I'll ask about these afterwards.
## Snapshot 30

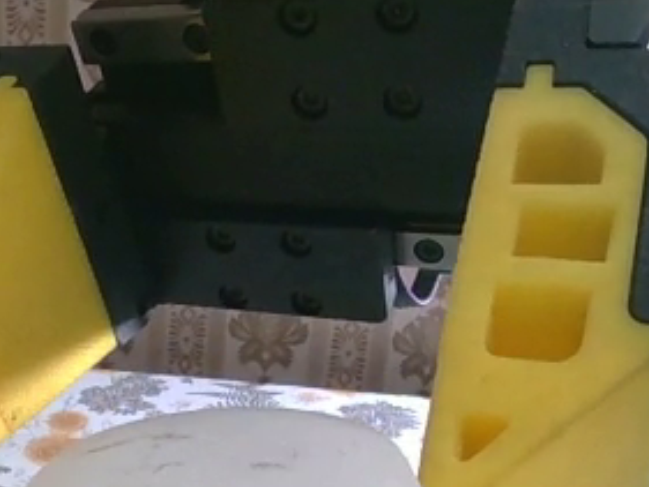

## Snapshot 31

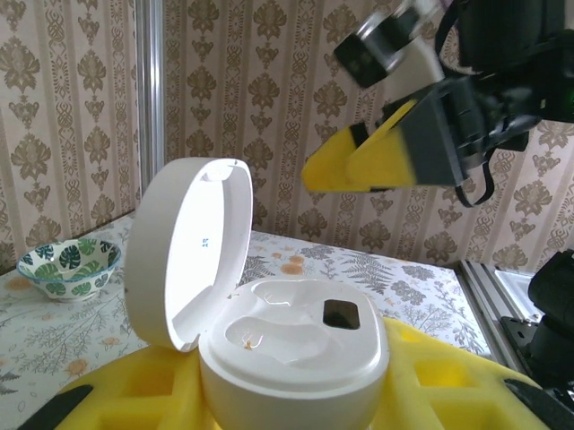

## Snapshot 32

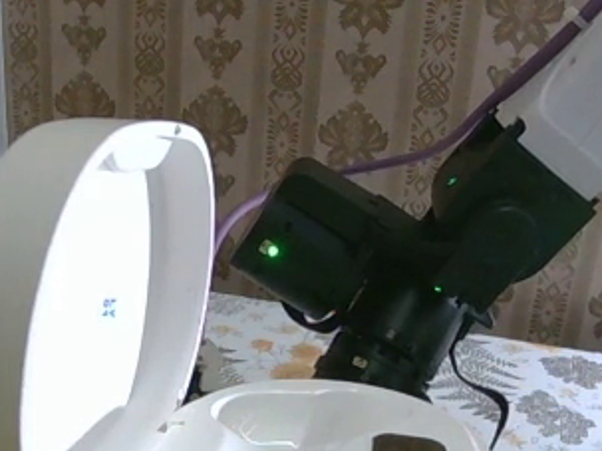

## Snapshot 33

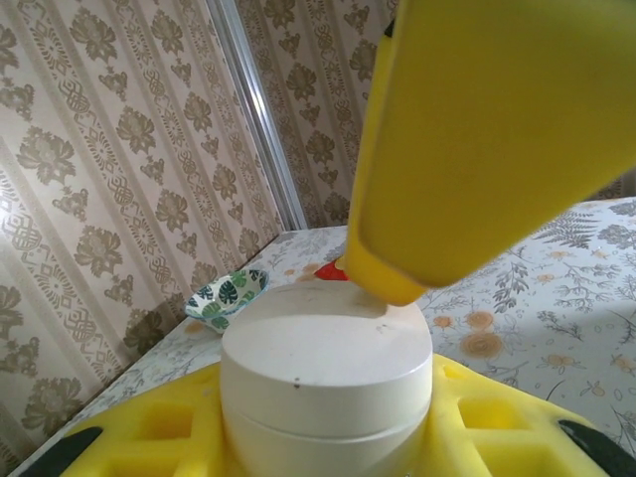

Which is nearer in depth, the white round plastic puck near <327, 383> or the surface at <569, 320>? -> The white round plastic puck near <327, 383>
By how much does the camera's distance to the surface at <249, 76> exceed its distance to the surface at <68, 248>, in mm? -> Approximately 291 millimetres
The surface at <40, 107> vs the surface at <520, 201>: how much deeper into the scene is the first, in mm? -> Approximately 436 millimetres
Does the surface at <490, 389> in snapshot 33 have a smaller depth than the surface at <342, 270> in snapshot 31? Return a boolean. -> True
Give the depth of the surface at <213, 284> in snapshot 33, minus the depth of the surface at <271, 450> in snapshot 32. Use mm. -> 492 millimetres
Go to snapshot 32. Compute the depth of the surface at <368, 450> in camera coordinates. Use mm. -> Approximately 92 millimetres
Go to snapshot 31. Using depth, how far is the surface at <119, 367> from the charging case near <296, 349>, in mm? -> Approximately 34 millimetres
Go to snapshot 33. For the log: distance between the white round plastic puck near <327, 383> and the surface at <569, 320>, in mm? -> Approximately 412 millimetres
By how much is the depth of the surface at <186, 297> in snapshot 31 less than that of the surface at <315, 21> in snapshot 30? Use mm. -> 69 millimetres
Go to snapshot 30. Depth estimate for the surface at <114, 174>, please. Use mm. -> Approximately 174 millimetres
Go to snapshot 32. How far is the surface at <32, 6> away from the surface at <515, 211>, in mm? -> Approximately 605 millimetres
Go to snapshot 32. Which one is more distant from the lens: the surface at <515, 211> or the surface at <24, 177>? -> The surface at <515, 211>
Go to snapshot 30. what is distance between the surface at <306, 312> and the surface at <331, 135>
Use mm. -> Approximately 41 millimetres
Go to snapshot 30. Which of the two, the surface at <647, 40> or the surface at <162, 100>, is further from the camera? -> The surface at <162, 100>
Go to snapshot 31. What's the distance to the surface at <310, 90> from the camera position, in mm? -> Approximately 709 millimetres
